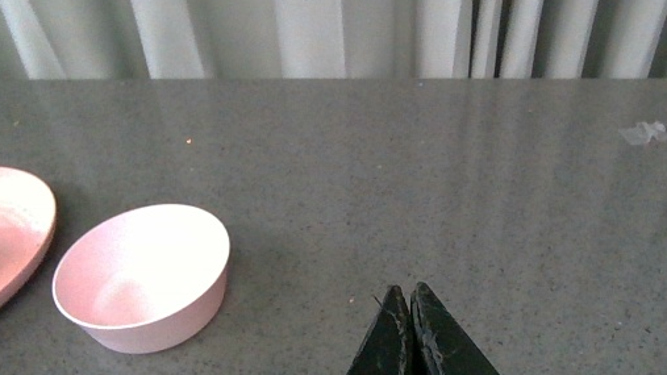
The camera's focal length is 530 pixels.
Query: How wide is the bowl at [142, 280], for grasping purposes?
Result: 11.8 cm.
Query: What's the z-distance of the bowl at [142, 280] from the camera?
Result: 40.3 cm.
